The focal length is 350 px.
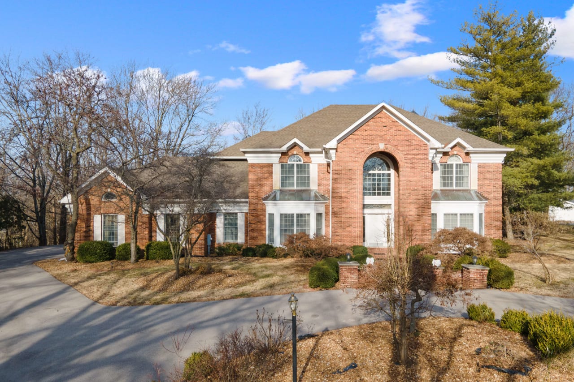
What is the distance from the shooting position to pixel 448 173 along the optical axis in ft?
73.1

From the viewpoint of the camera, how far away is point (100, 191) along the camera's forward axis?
20250 mm

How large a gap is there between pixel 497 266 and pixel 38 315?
15517 mm

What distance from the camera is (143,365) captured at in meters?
7.28

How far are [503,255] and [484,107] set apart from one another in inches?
440

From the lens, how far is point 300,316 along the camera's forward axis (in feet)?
32.4

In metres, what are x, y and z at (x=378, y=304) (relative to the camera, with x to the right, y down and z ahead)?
(1.94, 2.42, 7.37)

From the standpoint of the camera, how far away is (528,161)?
79.0ft

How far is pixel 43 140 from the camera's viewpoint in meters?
21.5

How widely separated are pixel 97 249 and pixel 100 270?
216cm

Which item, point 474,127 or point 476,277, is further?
point 474,127

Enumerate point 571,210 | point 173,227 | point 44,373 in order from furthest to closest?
1. point 571,210
2. point 173,227
3. point 44,373

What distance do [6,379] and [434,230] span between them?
20.8 metres

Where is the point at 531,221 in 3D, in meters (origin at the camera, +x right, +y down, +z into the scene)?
(10.68, 1.31, 15.17)

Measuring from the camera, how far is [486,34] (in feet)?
79.5

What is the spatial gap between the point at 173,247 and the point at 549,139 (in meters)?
25.3

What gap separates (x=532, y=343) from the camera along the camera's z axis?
298 inches

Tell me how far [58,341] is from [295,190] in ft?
48.5

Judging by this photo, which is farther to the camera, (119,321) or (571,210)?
(571,210)

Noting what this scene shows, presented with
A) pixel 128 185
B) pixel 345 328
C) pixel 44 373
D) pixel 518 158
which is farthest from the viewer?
pixel 518 158

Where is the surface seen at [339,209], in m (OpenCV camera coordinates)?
(3.08, 1.08, 20.42)

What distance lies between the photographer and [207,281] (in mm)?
13922

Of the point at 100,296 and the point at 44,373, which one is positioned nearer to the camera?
the point at 44,373
